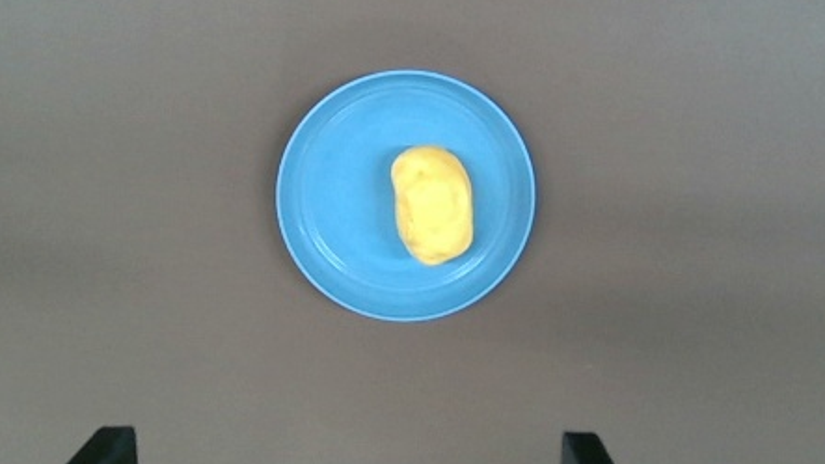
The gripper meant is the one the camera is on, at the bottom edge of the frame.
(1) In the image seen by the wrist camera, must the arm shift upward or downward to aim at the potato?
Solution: up
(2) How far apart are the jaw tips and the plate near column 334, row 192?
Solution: 412 mm
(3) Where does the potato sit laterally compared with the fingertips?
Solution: right: 36 mm
